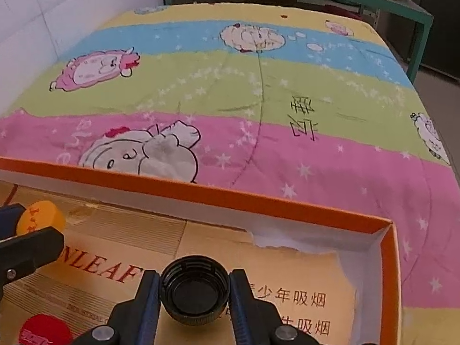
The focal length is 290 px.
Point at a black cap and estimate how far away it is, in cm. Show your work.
Location: (194, 285)
Edges: (194, 255), (194, 325)
Size in the image = 325 - 255 = 70 px
Real size: about 3.0 cm
Depth = focal length * real size / size in the image = 290 * 3.0 / 70 = 12.4 cm
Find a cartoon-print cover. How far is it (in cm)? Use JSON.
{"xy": [291, 104], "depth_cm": 23.3}
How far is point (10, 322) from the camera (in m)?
0.14
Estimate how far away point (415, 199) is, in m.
0.17
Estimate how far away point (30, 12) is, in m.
0.29
